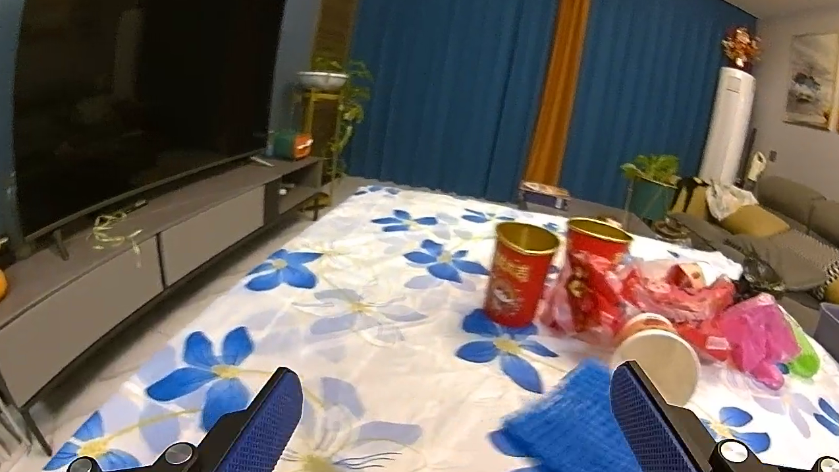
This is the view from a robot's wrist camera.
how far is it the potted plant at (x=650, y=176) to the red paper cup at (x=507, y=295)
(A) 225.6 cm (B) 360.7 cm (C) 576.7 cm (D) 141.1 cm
D

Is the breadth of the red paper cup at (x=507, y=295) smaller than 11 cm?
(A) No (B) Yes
B

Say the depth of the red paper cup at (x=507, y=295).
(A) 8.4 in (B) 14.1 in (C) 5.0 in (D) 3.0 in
B

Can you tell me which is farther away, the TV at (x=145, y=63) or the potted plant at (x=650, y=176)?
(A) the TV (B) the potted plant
B

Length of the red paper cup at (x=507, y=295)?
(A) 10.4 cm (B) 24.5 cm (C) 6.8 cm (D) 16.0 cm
A

